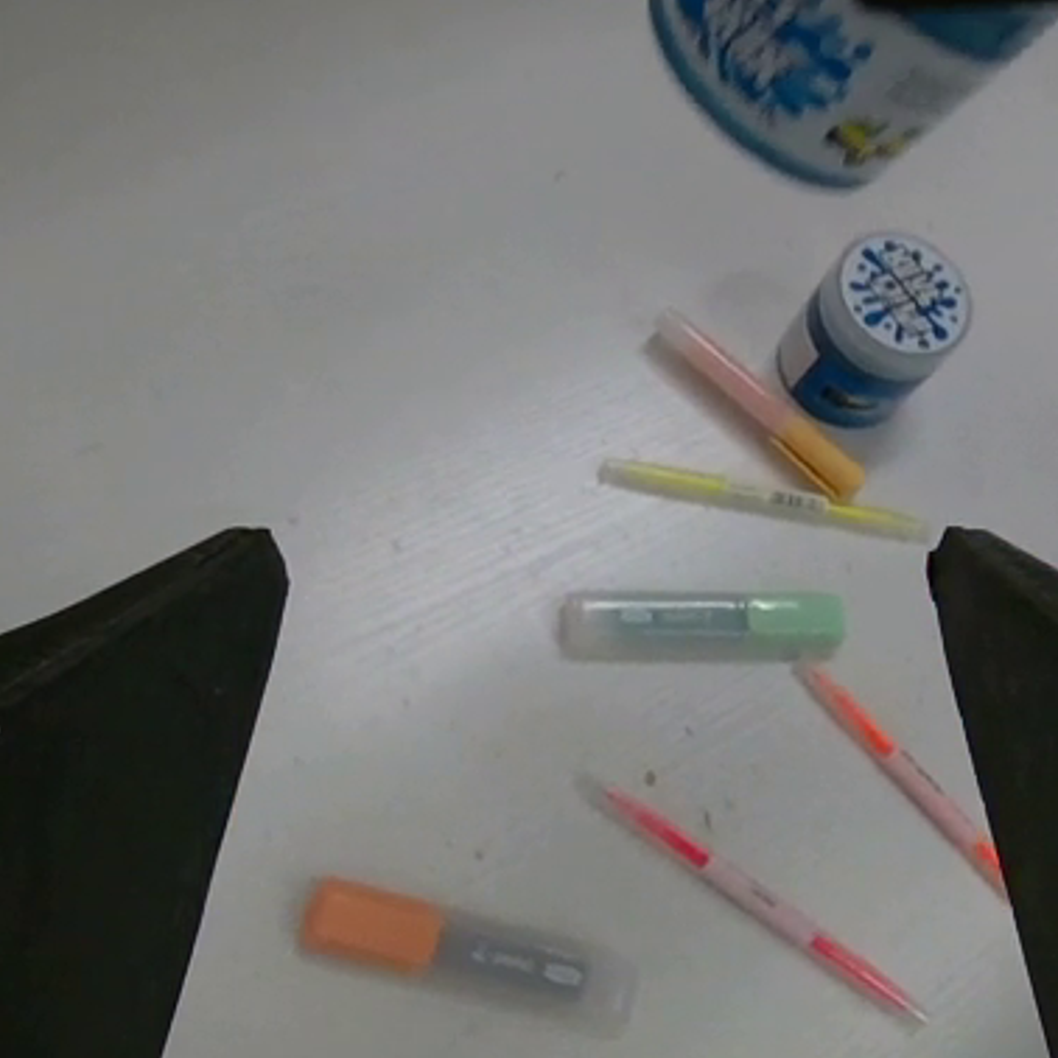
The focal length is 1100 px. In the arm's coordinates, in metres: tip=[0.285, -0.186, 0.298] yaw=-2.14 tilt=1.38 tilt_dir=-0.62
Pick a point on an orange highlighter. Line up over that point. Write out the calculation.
Orange highlighter: at (438, 947)
Going straight down, the gripper lands at: (455, 835)
Offset right in the picture ≈ -0.004 m
Offset up in the picture ≈ -0.038 m
Picture right, in the arm's axes = (cos(yaw), sin(yaw)) = (cos(-2.14), sin(-2.14)) = (-0.539, -0.842)
Picture up, in the arm's axes = (-sin(yaw), cos(yaw)) = (0.842, -0.539)
Move = offset right × picture right + offset up × picture up = -0.004 × (-0.539, -0.842) + (-0.038) × (0.842, -0.539) = (-0.030, 0.024) m
Target = tip + move = (0.285, -0.186) + (-0.030, 0.024) = (0.255, -0.162) m
Length of the move = √((-0.030)² + 0.024²) = 0.038 m
Already lined up (within 0.02 m)? 0.038 ≥ 0.02, so no
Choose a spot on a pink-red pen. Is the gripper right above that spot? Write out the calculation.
Pink-red pen: at (726, 877)
Going straight down, the gripper lands at: (455, 835)
Offset right in the picture ≈ 0.101 m
Offset up in the picture ≈ -0.014 m
Picture right, in the arm's axes = (cos(yaw), sin(yaw)) = (cos(-2.14), sin(-2.14)) = (-0.539, -0.842)
Picture up, in the arm's axes = (-sin(yaw), cos(yaw)) = (0.842, -0.539)
Move = offset right × picture right + offset up × picture up = 0.101 × (-0.539, -0.842) + (-0.014) × (0.842, -0.539) = (-0.066, -0.077) m
Target = tip + move = (0.285, -0.186) + (-0.066, -0.077) = (0.219, -0.263) m
Length of the move = √((-0.066)² + (-0.077)²) = 0.101 m
Lined up (within 0.02 m)? 0.101 ≥ 0.02, so no
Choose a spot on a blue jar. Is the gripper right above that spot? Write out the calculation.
Blue jar: at (824, 82)
Going straight down, the gripper lands at: (455, 835)
Offset right in the picture ≈ 0.037 m
Offset up in the picture ≈ 0.089 m
Picture right, in the arm's axes = (cos(yaw), sin(yaw)) = (cos(-2.14), sin(-2.14)) = (-0.539, -0.842)
Picture up, in the arm's axes = (-sin(yaw), cos(yaw)) = (0.842, -0.539)
Move = offset right × picture right + offset up × picture up = 0.037 × (-0.539, -0.842) + 0.089 × (0.842, -0.539) = (0.055, -0.079) m
Target = tip + move = (0.285, -0.186) + (0.055, -0.079) = (0.340, -0.265) m
Length of the move = √(0.055² + (-0.079)²) = 0.096 m
Lined up (within 0.02 m)? 0.096 ≥ 0.02, so no
